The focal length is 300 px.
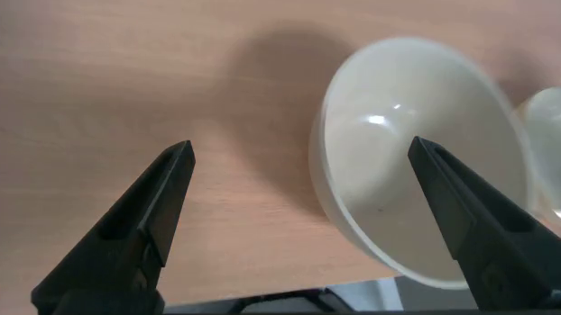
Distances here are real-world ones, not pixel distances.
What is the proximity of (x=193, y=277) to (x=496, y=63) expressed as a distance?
1.137ft

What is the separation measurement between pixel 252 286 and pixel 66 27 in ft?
0.636

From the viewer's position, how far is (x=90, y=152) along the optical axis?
0.164 meters

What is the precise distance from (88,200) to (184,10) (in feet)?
0.449

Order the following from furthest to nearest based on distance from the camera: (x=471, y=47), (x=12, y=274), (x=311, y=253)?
(x=471, y=47)
(x=311, y=253)
(x=12, y=274)

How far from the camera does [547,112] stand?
301 mm

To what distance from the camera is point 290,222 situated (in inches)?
7.68

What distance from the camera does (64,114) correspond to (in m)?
0.164

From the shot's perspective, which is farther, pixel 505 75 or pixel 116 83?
pixel 505 75

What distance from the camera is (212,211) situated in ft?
0.588

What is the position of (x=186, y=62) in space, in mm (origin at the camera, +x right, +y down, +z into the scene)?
(-62, -62, 193)

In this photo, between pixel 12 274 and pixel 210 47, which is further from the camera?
pixel 210 47

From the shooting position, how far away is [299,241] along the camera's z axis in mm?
195

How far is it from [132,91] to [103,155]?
4.2 centimetres

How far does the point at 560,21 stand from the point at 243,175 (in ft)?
1.453

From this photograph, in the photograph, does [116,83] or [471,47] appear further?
[471,47]

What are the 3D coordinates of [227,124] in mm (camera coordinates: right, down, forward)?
(-35, -22, 193)

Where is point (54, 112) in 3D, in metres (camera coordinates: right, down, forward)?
(-0.125, -0.025, 0.162)

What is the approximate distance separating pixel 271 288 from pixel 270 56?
6.34 inches

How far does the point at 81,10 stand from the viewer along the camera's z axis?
179mm

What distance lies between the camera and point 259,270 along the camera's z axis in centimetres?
18.5

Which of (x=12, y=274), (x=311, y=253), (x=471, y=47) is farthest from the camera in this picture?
(x=471, y=47)

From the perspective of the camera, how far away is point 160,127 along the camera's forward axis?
0.587ft
